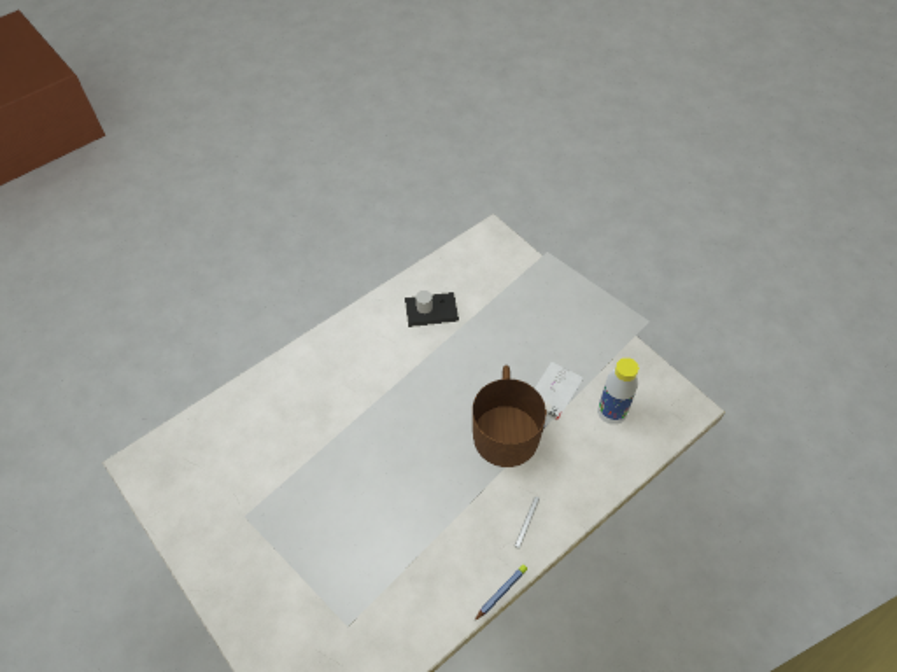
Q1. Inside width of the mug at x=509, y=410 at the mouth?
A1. 9.8 cm.

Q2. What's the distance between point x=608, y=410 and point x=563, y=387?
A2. 8.7 cm.

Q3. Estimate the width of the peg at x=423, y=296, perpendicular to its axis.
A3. 2.5 cm.

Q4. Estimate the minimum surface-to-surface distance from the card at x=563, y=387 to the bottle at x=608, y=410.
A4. 4.0 cm.

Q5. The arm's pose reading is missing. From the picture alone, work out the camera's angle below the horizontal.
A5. 56°.

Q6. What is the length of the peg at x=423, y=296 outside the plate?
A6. 2.8 cm.

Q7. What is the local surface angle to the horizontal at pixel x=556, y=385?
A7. 0°.

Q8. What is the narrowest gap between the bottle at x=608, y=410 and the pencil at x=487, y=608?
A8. 24.6 cm.

